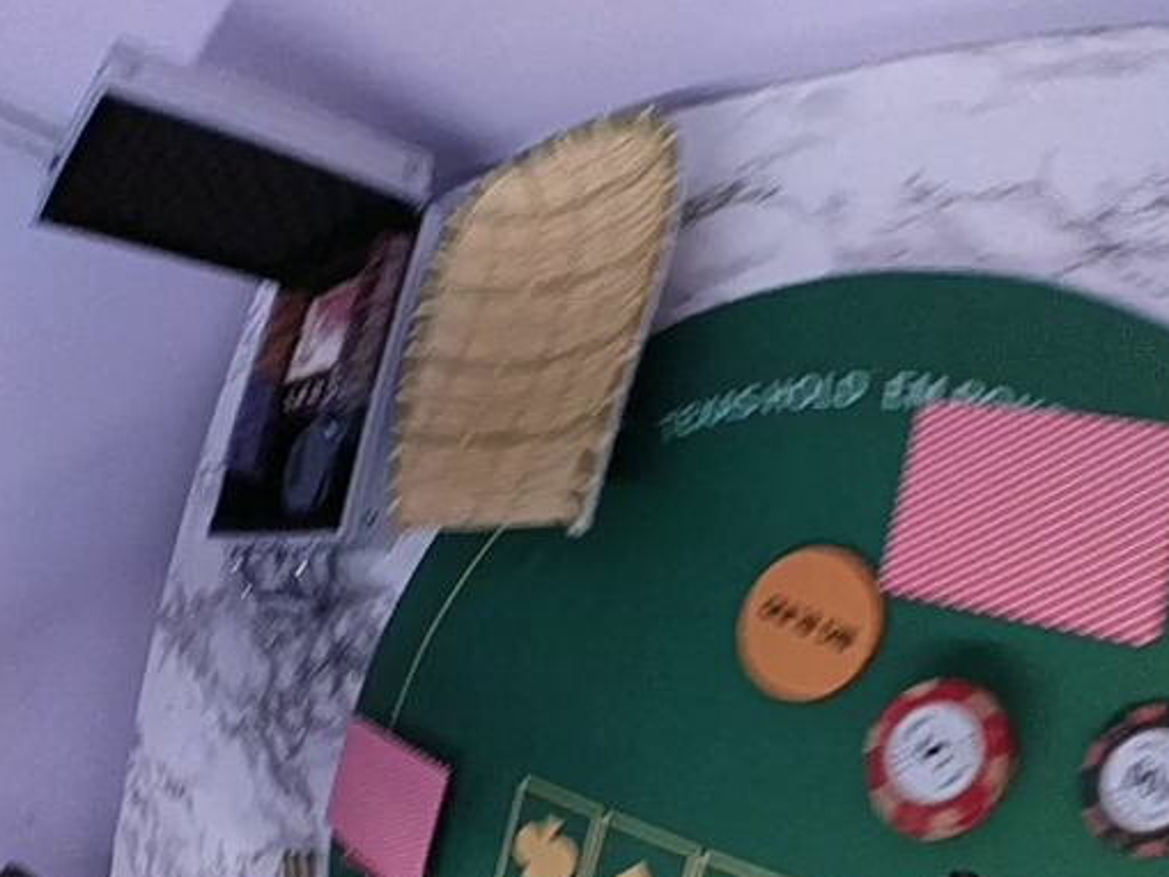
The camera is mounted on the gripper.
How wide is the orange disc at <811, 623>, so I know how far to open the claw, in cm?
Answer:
5.3 cm
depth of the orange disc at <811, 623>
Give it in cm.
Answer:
24.7 cm
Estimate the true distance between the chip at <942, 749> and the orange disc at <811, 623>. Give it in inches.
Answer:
2.5 in
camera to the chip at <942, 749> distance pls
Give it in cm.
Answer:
19.5 cm
